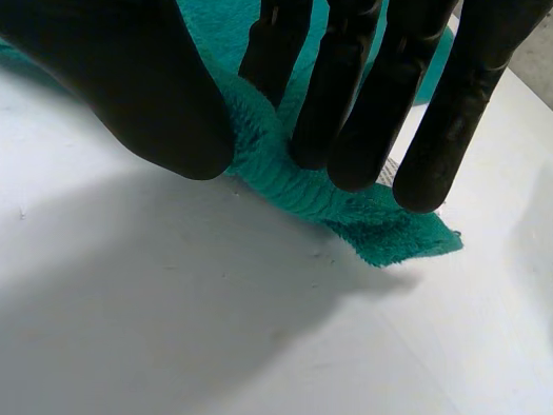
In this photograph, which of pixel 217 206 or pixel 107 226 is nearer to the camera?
pixel 107 226

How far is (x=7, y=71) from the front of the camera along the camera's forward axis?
160 mm

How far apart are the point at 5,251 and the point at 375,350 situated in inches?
5.16

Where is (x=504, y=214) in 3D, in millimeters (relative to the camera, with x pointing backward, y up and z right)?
(-285, -5, 161)

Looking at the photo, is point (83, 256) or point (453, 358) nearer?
point (83, 256)

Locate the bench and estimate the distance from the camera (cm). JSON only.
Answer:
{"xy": [171, 353], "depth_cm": 12.7}

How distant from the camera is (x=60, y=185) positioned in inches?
5.58

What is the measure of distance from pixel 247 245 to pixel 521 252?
0.201 m

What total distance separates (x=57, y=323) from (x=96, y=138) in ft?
0.240

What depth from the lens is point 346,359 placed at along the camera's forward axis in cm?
15.3

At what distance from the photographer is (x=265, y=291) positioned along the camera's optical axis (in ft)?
0.506

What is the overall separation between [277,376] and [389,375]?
4.9 centimetres

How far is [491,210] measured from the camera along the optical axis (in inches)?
10.99

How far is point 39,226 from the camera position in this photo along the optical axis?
13.0cm

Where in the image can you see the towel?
(381, 220)

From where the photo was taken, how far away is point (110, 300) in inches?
5.02

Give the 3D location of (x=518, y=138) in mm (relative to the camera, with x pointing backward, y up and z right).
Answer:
(-403, 69, 243)

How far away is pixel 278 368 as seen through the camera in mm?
139
